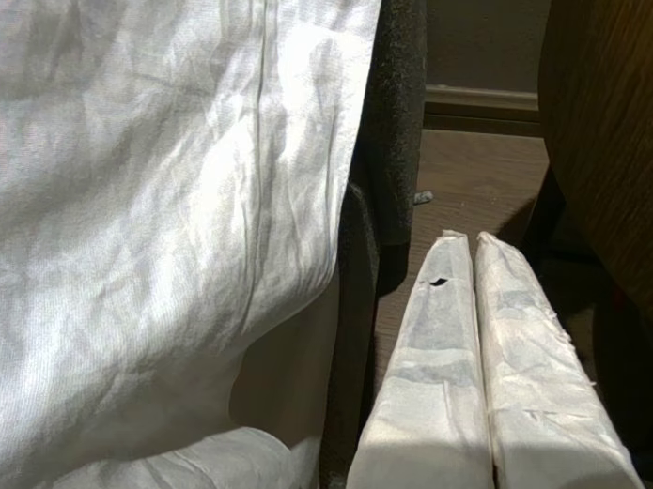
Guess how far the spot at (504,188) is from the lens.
90.9 cm.
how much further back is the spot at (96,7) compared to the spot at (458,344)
7.5 cm.
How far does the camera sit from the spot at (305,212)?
21.9 cm.
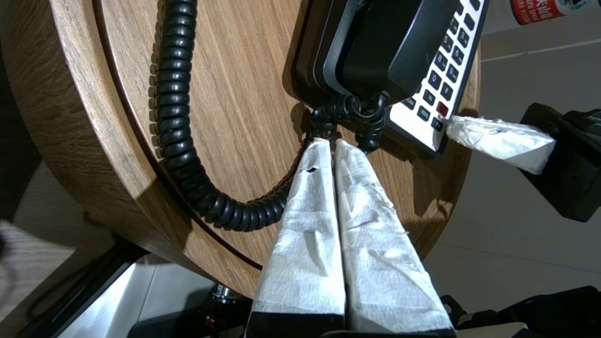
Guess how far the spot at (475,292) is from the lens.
99.2 cm.
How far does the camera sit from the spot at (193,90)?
19.2 cm.
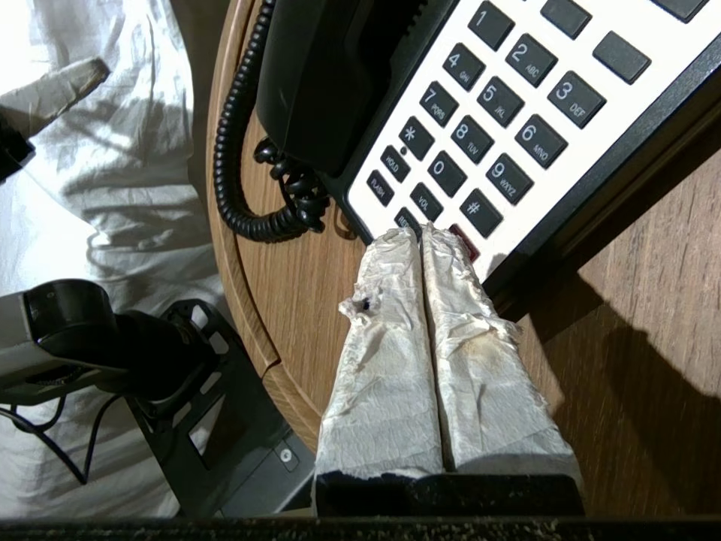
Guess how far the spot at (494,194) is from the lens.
15.7 cm.
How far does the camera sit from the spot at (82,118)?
45.7 cm.
